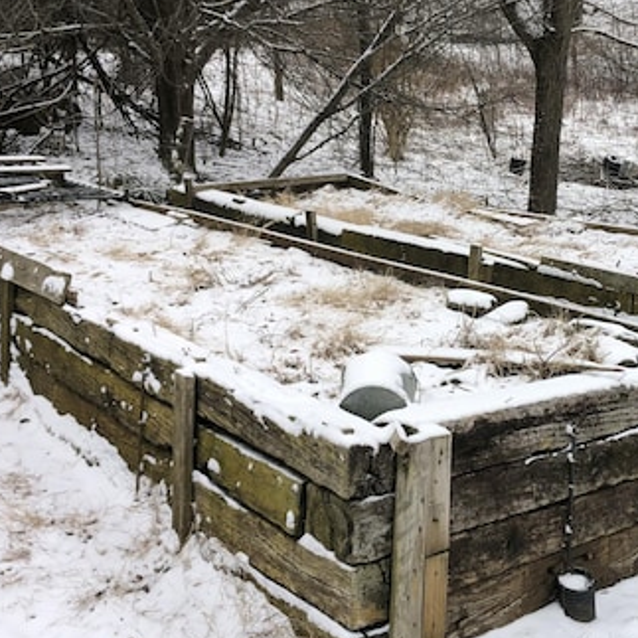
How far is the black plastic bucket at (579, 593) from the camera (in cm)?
377.3
